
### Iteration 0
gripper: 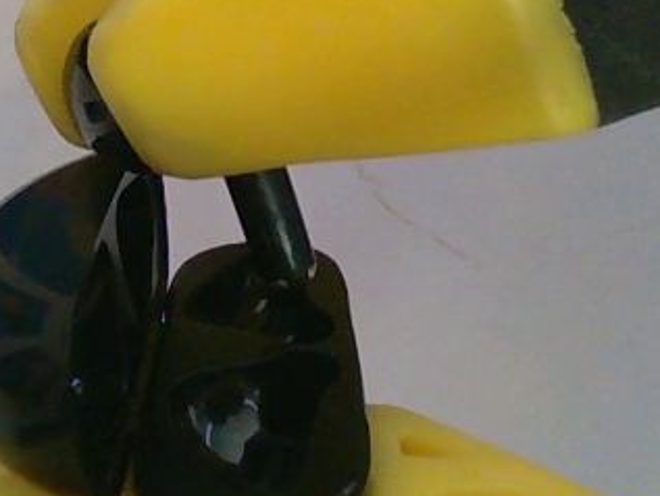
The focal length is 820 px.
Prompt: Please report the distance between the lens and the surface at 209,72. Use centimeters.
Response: 6.5 centimeters

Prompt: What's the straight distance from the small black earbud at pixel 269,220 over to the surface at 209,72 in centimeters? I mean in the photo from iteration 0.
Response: 2.3 centimeters

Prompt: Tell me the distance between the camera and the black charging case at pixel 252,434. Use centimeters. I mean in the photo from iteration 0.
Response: 7.7 centimeters


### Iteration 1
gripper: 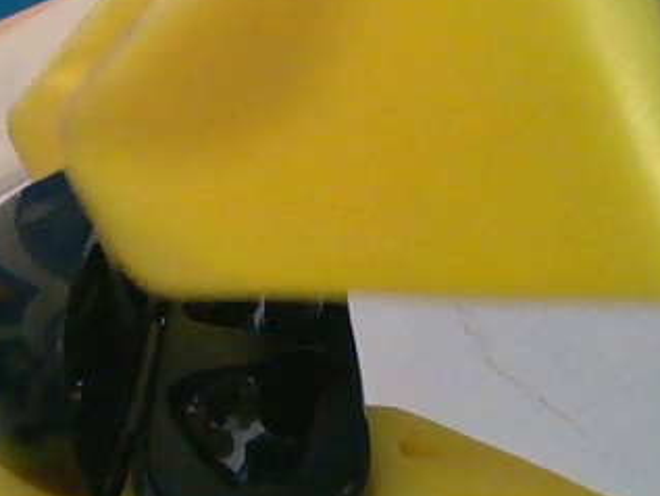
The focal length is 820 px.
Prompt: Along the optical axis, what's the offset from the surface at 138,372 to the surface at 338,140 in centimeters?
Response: -3.2 centimeters


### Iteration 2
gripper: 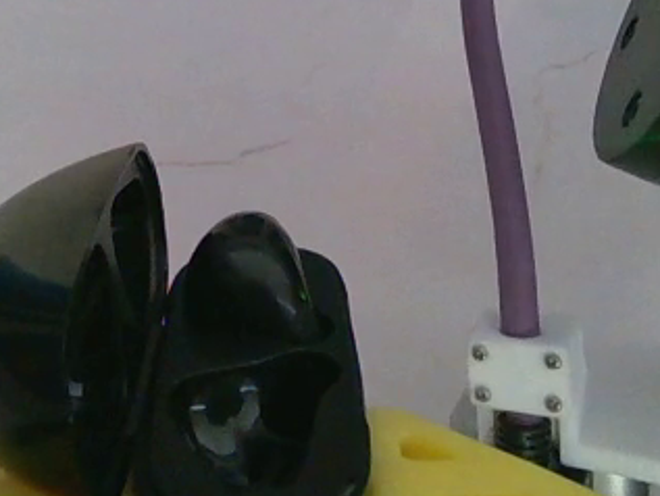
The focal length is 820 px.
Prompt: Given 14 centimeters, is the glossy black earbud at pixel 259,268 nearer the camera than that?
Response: Yes

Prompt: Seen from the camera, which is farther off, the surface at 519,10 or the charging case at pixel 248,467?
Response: The surface at 519,10

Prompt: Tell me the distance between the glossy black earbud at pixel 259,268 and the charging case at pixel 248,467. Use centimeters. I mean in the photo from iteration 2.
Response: 2.1 centimeters


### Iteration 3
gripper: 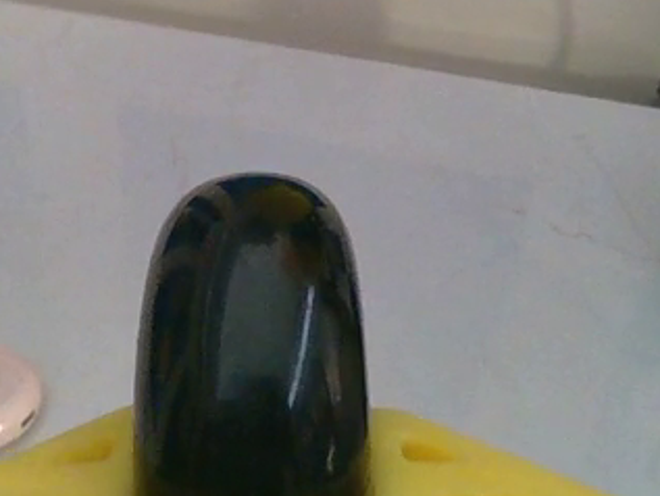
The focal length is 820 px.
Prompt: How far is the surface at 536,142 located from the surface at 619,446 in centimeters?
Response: 25.9 centimeters

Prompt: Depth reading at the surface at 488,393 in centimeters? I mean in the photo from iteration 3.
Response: 39.0 centimeters

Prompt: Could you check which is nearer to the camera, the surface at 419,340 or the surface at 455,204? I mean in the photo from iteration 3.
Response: The surface at 419,340

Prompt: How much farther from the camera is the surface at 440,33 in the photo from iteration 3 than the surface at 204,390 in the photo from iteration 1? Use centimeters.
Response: 62.5 centimeters

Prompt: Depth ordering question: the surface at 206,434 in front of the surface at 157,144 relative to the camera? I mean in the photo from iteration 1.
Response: No

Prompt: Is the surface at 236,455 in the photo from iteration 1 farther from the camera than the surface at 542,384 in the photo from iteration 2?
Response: No

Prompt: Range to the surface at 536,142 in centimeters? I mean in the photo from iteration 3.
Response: 57.9 centimeters

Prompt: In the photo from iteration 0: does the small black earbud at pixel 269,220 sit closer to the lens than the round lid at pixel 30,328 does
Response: No

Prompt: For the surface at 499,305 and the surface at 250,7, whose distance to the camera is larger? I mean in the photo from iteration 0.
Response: The surface at 499,305

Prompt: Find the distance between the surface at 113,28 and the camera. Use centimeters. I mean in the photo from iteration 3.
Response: 67.3 centimeters

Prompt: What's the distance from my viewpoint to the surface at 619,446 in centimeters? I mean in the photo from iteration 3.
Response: 37.4 centimeters

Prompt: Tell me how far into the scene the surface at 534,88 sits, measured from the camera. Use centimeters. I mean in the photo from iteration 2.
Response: 44.0 centimeters

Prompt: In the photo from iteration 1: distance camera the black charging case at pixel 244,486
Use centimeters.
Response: 6.7 centimeters

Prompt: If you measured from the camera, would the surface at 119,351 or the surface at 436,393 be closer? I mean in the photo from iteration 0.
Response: The surface at 119,351

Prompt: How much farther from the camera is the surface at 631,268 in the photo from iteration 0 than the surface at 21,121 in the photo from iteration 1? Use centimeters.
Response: 25.8 centimeters

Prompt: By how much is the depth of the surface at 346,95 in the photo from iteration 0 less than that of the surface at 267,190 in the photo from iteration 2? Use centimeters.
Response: 26.5 centimeters

